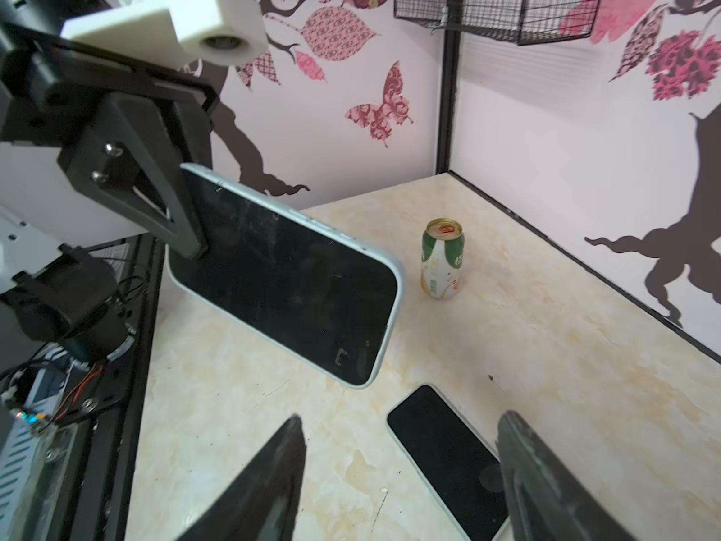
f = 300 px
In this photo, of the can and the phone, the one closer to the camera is the phone.
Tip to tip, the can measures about 12.2 cm.
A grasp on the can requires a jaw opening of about 6.4 cm.
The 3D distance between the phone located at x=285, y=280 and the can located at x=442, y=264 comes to 31.6 cm.
